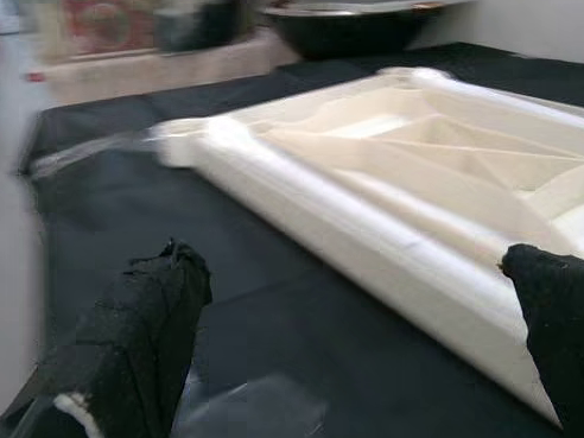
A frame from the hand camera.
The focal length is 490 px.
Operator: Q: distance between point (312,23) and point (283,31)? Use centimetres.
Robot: about 7.1 cm
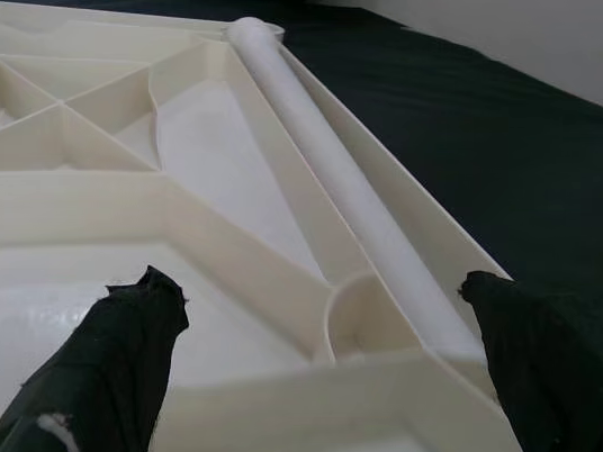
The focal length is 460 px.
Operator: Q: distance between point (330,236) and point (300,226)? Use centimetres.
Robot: about 2.7 cm
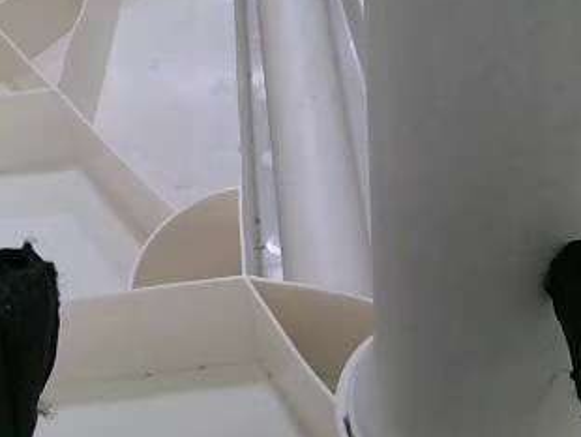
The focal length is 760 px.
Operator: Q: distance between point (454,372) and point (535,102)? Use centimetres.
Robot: about 4.3 cm
